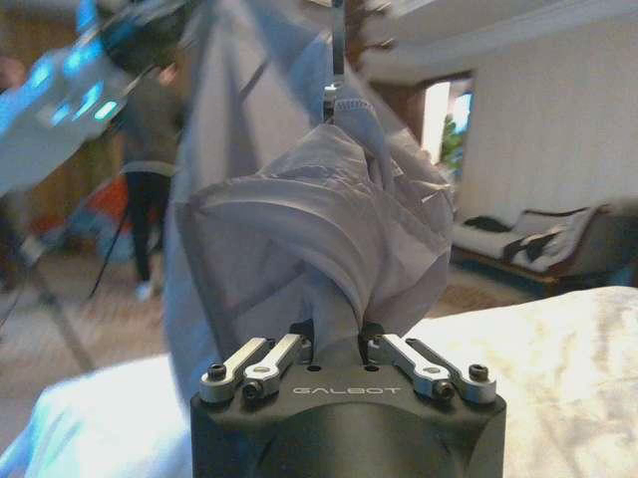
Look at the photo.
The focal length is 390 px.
From the lens, the spot at 424,51 is about 16.8 ft away.
The spot at 607,245 lies at roughly 9.2 ft from the camera.
The distance from the camera to the spot at 509,74 is 13.2 ft.
A string stretched from the spot at 607,245 to the spot at 446,146 would measure 8.2 ft.
